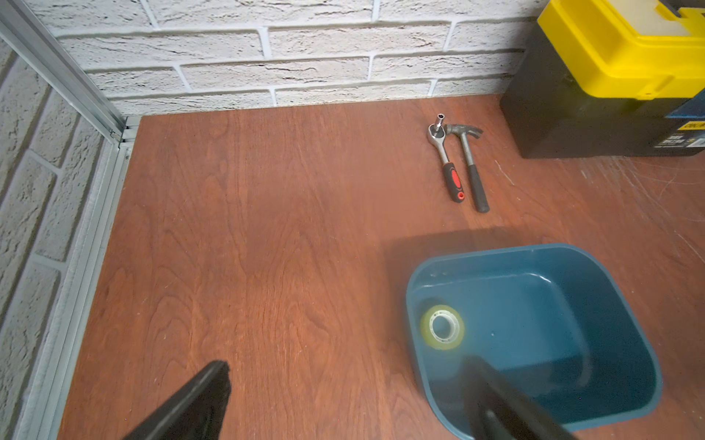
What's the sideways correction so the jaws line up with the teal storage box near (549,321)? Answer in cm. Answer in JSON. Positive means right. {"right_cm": 26.2}
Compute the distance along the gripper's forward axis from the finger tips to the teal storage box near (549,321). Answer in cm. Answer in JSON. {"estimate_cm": 17.0}
